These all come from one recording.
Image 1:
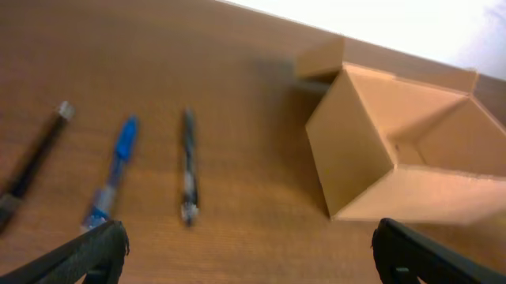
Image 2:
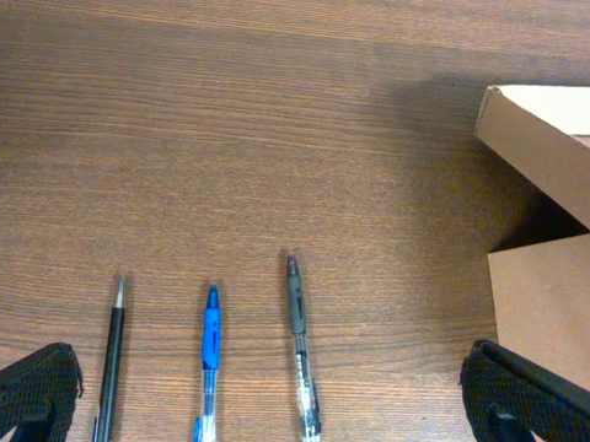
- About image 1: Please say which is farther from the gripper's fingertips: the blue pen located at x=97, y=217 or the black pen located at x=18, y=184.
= black pen
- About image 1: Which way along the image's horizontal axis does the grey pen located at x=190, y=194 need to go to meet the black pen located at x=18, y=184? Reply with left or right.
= left
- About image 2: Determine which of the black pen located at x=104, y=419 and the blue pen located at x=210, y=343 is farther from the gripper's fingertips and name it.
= black pen
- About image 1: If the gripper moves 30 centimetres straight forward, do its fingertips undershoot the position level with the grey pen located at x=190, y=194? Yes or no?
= No
